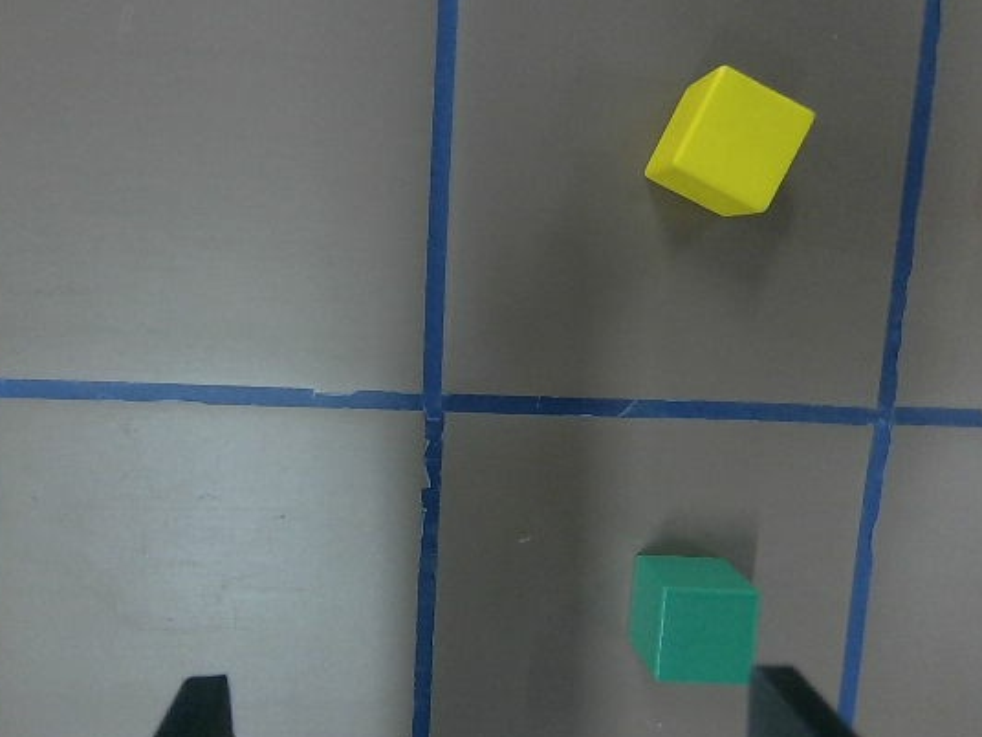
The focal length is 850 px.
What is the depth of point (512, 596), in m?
0.465
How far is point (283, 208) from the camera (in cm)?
43.2
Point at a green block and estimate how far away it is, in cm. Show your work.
Location: (695, 609)
Endpoints: (630, 617), (755, 621)
Size in the image = √((755 - 630)² + (621 - 617)²) = 125 px
True size ≈ 6.4 cm
Distance = focal length · true size / size in the image = 850 · 6.4 / 125 = 43.5 cm
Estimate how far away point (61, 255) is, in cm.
43.2
